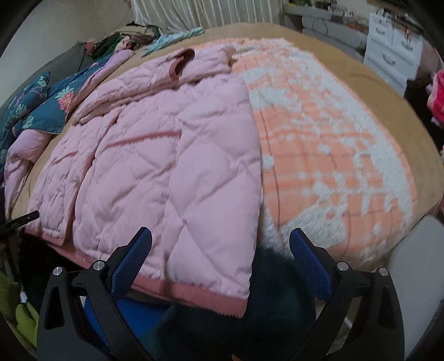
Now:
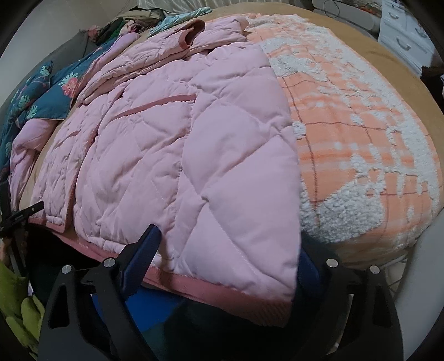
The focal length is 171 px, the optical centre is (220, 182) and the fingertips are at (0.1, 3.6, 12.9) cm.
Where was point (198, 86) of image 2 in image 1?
[183, 123]
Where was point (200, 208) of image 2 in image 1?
[180, 229]
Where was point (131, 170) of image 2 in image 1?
[126, 196]
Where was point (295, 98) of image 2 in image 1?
[268, 132]
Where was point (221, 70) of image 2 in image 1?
[204, 108]
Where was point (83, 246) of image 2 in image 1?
[81, 258]
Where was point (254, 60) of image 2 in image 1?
[233, 97]
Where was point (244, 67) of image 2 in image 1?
[224, 105]
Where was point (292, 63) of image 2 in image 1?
[270, 96]
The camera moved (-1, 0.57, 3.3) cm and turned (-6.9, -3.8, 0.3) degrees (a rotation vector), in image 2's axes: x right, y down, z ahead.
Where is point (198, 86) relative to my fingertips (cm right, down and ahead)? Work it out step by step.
In image 1: (183, 123)
Lens distortion: too large to triangulate
Depth ≈ 17.1 cm
Right of the camera ≈ -2.5 cm
Down from the camera ≈ -10.9 cm
From the fingertips = (right, down, depth) - fingertips = (-2.5, -10.9, 17.1) - (0.1, 3.6, 12.9) = (-2.6, -14.5, 4.2) cm
Between the fingers? no
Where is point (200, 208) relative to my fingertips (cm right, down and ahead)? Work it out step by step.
In image 1: (180, 229)
Lens distortion: small
With the camera's turn undone = (180, 229) rotated by (6.9, 3.8, -0.3) degrees = (193, 207)
Disparity in x = 193 - 200 = -7 px, too small to triangulate
Depth ≈ 10.2 cm
Right of the camera = (x - centre x) · depth / focal length = (200 - 220) · 10.2 / 171 = -1.2 cm
Down from the camera = (y - centre y) · depth / focal length = (208 - 182) · 10.2 / 171 = 1.6 cm
From the fingertips = (right, down, depth) - fingertips = (-1.2, 1.6, 10.2) - (0.1, 3.6, 12.9) = (-1.3, -2.0, -2.7) cm
Between the fingers? no
